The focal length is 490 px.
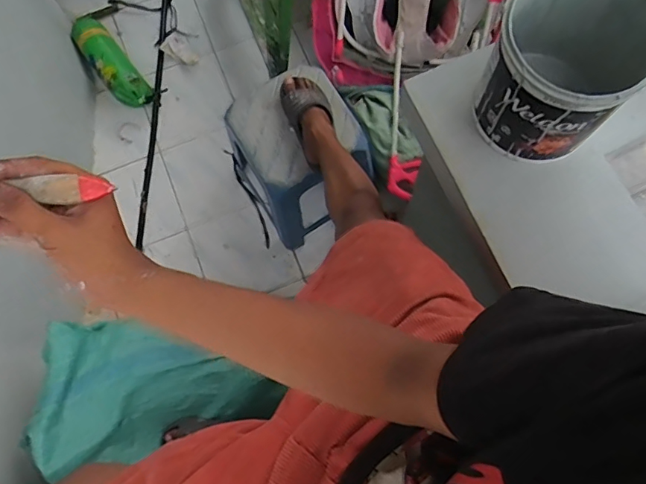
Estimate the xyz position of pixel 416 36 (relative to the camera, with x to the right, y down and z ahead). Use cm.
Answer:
(26.4, -57.9, 136.6)

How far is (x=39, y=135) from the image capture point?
153.5 cm

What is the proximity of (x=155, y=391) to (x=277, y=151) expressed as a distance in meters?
0.624

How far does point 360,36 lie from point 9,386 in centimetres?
125.2

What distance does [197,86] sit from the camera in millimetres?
1749

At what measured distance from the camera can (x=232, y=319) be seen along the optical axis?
39.6cm

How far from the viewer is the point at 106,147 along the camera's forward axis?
168.6cm

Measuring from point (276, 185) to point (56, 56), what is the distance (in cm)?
91.7

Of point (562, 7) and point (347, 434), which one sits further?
point (562, 7)

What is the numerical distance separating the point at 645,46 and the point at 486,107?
0.195 meters

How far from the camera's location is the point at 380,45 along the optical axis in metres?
1.385

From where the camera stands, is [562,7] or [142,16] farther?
[142,16]

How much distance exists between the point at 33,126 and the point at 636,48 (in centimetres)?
156.9

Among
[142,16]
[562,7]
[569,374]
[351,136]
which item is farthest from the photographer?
[142,16]

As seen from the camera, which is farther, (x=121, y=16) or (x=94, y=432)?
(x=121, y=16)

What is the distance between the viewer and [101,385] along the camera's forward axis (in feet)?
3.524

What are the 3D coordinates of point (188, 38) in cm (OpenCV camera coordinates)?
(-49.2, -74.8, 181.6)

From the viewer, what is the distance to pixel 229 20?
5.928ft

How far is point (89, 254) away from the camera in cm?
37.3

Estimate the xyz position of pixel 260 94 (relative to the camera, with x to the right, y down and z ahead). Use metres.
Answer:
(-0.156, -0.372, 1.244)

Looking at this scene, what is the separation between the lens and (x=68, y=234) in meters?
0.368

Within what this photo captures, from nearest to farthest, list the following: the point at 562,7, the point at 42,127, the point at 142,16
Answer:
the point at 562,7
the point at 42,127
the point at 142,16

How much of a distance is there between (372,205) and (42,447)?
80.2cm
